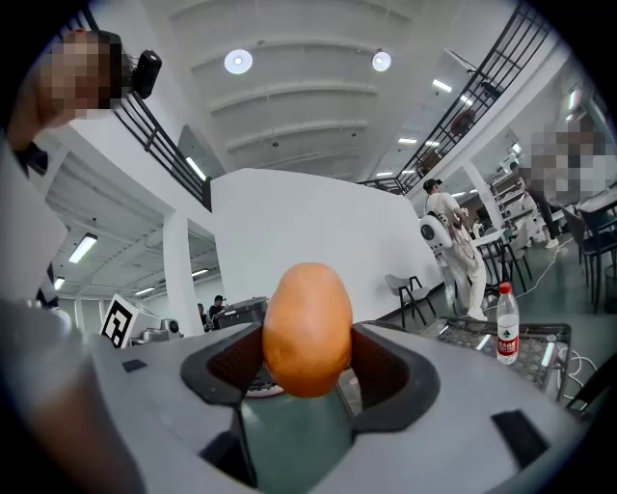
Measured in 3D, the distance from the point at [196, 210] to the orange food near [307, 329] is 2.5 meters.
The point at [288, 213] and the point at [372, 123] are 5.5 meters apart.
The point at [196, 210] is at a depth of 1.8 meters.
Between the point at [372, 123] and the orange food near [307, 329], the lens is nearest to the orange food near [307, 329].
